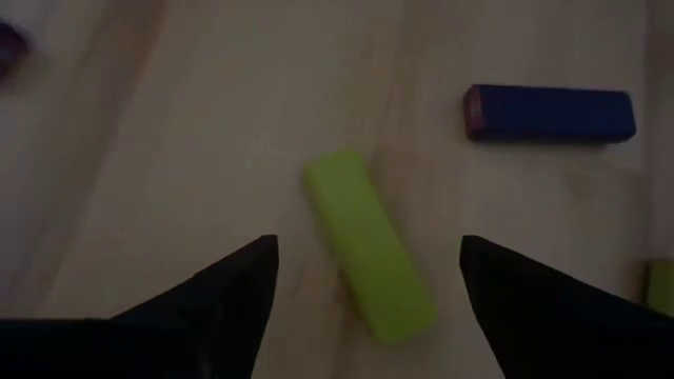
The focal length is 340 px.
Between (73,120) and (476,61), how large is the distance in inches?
7.37

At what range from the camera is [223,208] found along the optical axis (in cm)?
14.2

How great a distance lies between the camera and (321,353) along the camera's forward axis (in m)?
0.134

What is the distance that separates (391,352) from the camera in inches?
5.39

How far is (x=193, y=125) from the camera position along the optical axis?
0.487 ft

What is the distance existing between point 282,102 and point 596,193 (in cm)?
15.5

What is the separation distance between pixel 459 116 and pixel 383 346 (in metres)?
0.109

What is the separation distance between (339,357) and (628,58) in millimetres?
211

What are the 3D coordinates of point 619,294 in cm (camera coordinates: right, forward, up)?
(12.7, 15.2, -4.6)

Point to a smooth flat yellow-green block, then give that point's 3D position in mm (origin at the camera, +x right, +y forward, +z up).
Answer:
(370,244), at (12, 131, -20)

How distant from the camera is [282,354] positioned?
0.133 metres

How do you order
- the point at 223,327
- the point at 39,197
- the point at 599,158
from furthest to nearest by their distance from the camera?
the point at 599,158, the point at 39,197, the point at 223,327

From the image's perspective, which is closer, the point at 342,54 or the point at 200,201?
the point at 200,201

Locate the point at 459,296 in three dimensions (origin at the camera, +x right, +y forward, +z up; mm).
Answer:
(51, 144, -44)

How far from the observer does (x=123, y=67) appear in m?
0.151

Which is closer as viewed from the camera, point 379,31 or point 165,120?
point 165,120

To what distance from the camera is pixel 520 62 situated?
0.566 feet

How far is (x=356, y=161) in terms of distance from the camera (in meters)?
0.139
